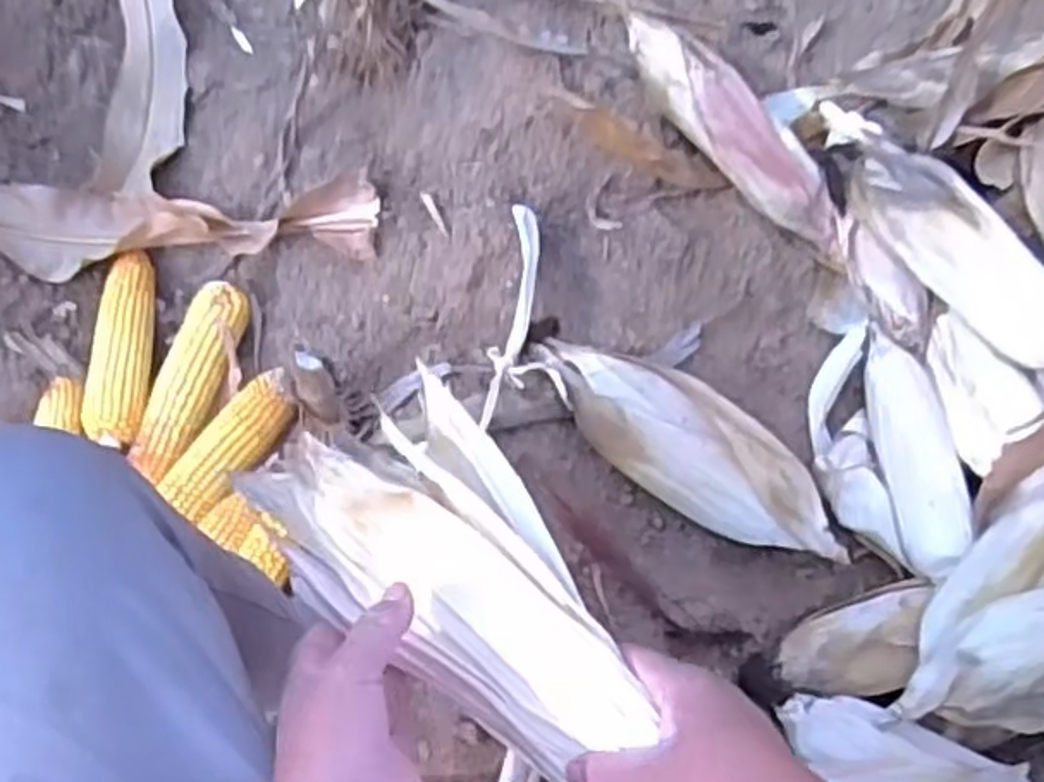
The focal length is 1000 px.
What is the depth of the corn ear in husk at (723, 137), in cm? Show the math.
Edges: (626, 15), (843, 241)
Physical span ~ 30.2 cm
Span in pixels = sqrt((843 - 626)**2 + (241 - 15)**2) = 313 px
Distance = focal length * physical span / span in pixels = 1000 * 30.2 / 313 = 96.5 cm
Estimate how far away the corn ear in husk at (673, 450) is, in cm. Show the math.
Edges: (541, 344), (848, 563)
Physical span ~ 31.6 cm
Span in pixels = sqrt((848 - 541)**2 + (563 - 344)**2) = 377 px
Distance = focal length * physical span / span in pixels = 1000 * 31.6 / 377 = 83.8 cm
